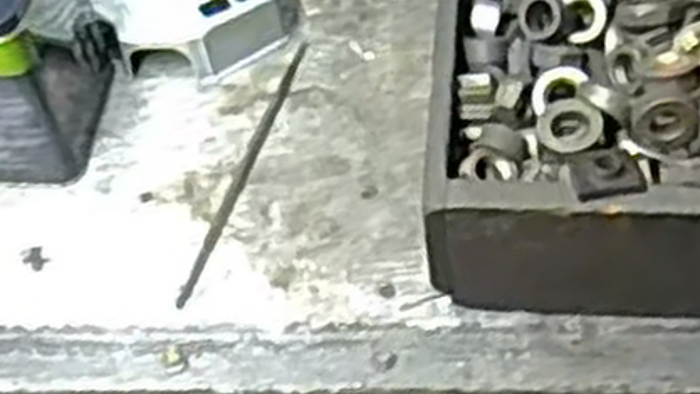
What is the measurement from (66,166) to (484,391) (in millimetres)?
250

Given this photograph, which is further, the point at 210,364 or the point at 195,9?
the point at 195,9

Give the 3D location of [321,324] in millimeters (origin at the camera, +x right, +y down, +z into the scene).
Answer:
(-13, 63, 638)

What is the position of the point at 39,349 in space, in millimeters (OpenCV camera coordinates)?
(-150, 74, 650)

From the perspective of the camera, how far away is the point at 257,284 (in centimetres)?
65.3

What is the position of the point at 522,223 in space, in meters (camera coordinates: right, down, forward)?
(0.077, 0.012, 0.561)

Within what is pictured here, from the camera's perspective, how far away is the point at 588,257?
0.575m

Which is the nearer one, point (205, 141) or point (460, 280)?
point (460, 280)

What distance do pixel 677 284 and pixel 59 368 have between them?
0.301 m

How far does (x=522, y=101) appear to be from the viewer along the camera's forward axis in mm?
606

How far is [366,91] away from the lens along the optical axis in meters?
0.720

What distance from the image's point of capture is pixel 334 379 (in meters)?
0.621

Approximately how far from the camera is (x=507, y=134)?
0.590 metres

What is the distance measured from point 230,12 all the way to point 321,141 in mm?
91

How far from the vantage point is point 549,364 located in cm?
62.0

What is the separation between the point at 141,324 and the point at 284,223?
8.7 centimetres

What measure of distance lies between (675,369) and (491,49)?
18.1 centimetres

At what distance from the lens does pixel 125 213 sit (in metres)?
0.686

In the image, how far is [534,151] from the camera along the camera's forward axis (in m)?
0.587

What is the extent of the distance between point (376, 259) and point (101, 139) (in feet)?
0.563

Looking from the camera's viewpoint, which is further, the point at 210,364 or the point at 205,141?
the point at 205,141
